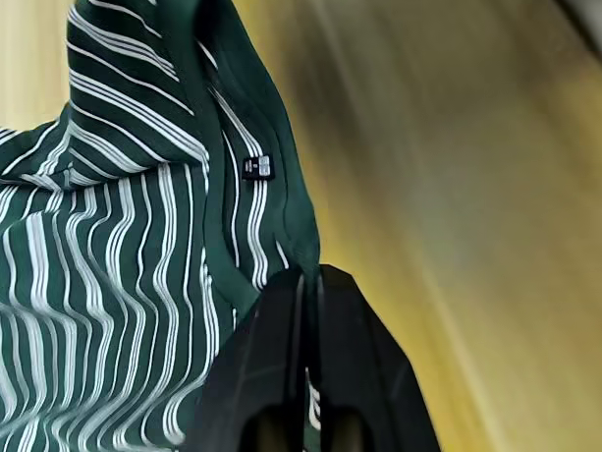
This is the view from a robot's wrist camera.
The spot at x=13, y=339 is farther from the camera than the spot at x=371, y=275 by 1.4 inches.
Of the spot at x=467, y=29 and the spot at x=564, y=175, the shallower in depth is the spot at x=564, y=175.
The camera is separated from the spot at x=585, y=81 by 5.4 inches.
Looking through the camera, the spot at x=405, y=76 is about 6.7 inches away.
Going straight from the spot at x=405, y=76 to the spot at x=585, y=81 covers 3.2 inches.
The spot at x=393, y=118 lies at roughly 6.6 inches from the camera.
